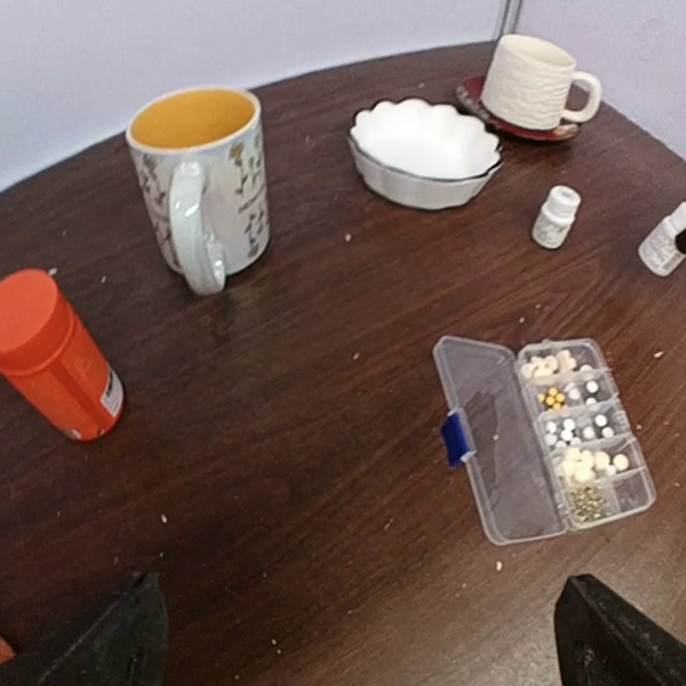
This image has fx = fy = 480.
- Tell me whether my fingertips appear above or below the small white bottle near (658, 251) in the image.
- below
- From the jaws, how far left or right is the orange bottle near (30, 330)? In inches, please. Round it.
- left 6 in
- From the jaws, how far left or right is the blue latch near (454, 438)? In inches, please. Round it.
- right 2 in
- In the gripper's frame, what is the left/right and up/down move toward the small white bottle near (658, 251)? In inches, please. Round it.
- right 9 in / up 1 in
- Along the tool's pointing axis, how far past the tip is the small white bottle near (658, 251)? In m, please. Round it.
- 0.27 m
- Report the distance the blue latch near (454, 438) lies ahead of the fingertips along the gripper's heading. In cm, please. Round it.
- 16 cm
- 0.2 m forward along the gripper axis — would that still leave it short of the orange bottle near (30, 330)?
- no
